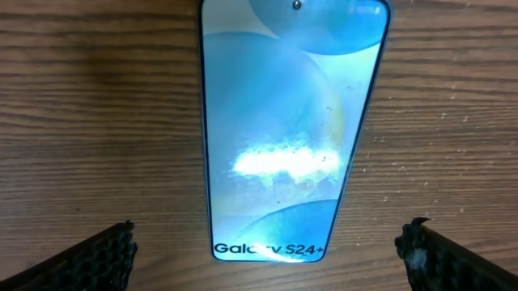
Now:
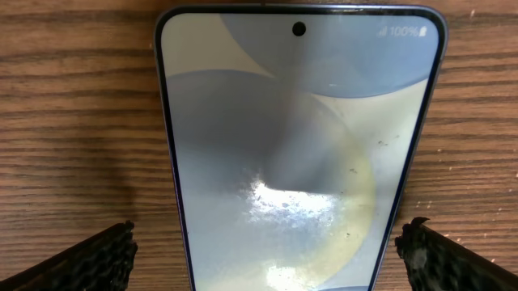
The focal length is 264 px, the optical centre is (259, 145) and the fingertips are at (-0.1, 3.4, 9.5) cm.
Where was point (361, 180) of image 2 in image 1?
[334, 116]
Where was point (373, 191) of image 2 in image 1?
[343, 126]
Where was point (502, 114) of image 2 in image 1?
[432, 72]
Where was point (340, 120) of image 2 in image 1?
[322, 71]
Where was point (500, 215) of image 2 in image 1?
[430, 148]
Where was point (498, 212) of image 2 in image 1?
[429, 146]
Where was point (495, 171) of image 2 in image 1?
[427, 114]
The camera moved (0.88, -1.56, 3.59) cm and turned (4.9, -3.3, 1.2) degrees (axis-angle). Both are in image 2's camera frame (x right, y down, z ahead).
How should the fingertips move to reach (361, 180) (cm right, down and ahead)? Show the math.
In image 1: (334, 116)
Lens distortion: small
Without the rotation = (334, 116) rotated by (-4.9, 3.3, -1.2) degrees = (350, 137)
Disparity in y = 137 - 180 = -43 px
Pixels from centre = 137 - 145 = -8 px
Depth = (focal length * move down - pixels from centre * move ahead) / disparity = (264 * (-1.56) - (-8) * 3.59) / (-43) = (-411.84 - (-28.72)) / (-43) = -383.12 / (-43) = 8.9 cm
Right of the camera = (x - centre x) * depth / focal length = (361 - 259) * 8.9 / 264 = 3.4 cm
Down from the camera = (y - centre y) * depth / focal length = (180 - 145) * 8.9 / 264 = 1.2 cm
Offset = (right, down, depth) - fingertips = (3.4, 1.2, 8.9) - (-0.1, 3.4, 9.5) = (3.5, -2.2, -0.6) cm
Between the fingers? no
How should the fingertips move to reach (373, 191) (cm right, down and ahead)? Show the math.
In image 1: (343, 126)
Lens distortion: small
Without the rotation = (343, 126) rotated by (-4.9, 3.3, -1.2) degrees = (360, 147)
Disparity in y = 147 - 191 = -44 px
Pixels from centre = 147 - 145 = 2 px
Depth = (focal length * move down - pixels from centre * move ahead) / disparity = (264 * (-1.56) - 2 * 3.59) / (-44) = (-411.84 - 7.18) / (-44) = -419.02 / (-44) = 9.5 cm
Right of the camera = (x - centre x) * depth / focal length = (373 - 259) * 9.5 / 264 = 4.1 cm
Down from the camera = (y - centre y) * depth / focal length = (191 - 145) * 9.5 / 264 = 1.7 cm
Offset = (right, down, depth) - fingertips = (4.1, 1.7, 9.5) - (-0.1, 3.4, 9.5) = (4.2, -1.7, 0.0) cm
Between the fingers? maybe
